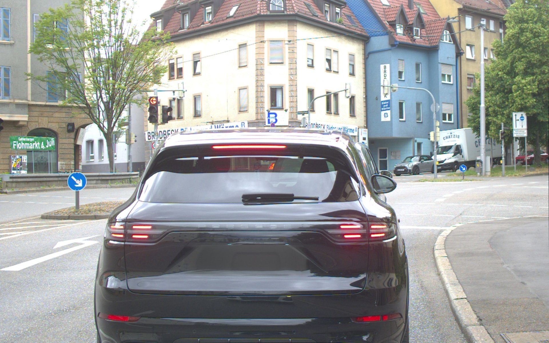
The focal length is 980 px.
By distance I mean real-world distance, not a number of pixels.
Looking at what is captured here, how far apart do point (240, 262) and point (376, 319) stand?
2.72ft

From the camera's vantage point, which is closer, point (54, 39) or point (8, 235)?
point (8, 235)

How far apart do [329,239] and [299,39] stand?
64307mm

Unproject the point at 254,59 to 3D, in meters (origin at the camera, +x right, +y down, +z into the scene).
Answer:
(-1.34, -7.77, 70.34)

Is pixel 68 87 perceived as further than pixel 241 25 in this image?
No

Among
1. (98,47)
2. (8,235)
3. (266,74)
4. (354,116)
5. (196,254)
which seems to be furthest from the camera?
(354,116)

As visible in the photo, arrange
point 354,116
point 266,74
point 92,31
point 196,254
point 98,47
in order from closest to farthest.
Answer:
1. point 196,254
2. point 98,47
3. point 92,31
4. point 266,74
5. point 354,116

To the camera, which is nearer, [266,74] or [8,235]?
[8,235]

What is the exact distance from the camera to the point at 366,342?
5.55 meters

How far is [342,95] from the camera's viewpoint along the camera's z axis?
7461 centimetres

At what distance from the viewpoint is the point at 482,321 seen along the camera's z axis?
8185 mm

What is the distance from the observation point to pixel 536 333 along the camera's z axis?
24.8 ft

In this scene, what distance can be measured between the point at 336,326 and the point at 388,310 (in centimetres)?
31

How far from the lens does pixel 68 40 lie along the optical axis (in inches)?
2051

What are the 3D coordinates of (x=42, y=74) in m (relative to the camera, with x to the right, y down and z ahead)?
(-12.35, -4.99, 52.55)

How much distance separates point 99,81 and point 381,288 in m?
54.2

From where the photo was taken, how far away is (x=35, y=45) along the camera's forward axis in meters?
55.0

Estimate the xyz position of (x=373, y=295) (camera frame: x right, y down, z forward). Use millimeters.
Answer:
(571, 719, 5570)

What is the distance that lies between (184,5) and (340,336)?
75637 millimetres

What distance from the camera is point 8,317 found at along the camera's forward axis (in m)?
8.85

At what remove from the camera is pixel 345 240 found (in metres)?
5.61

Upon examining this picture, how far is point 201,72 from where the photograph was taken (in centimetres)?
7548

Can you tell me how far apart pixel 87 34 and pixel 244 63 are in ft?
67.5
